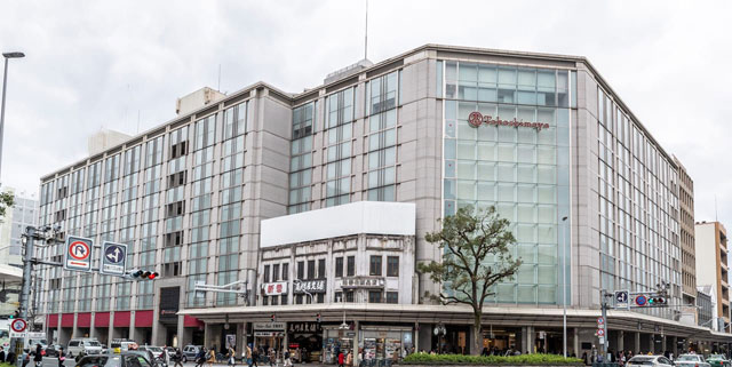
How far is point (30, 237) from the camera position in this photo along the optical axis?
33.6 metres

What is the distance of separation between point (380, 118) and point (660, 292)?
98.9 ft

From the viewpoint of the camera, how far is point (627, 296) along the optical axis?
5706 centimetres

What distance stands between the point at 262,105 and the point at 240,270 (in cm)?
1781

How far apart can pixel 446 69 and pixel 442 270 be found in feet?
70.7

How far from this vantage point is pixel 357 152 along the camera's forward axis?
7231 cm

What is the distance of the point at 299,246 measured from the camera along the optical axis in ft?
226

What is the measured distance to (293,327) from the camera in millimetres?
67188

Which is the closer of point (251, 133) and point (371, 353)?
point (371, 353)

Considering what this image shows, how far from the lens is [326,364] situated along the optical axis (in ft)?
207

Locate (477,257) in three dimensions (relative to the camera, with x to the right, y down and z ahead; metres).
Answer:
(8.37, 5.58, 54.09)

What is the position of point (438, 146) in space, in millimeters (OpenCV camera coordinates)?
(6604, -3328, 65500)

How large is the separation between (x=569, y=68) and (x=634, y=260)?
24.5 m

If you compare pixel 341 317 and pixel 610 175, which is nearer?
pixel 341 317

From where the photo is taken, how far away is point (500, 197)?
65500 millimetres

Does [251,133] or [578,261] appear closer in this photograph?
[578,261]

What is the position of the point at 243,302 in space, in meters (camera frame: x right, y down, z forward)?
(-12.72, 12.30, 74.50)

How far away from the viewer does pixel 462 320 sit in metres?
61.7

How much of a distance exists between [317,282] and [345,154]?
14.5 meters

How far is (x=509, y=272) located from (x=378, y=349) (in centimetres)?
1414

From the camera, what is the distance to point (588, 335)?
2518 inches
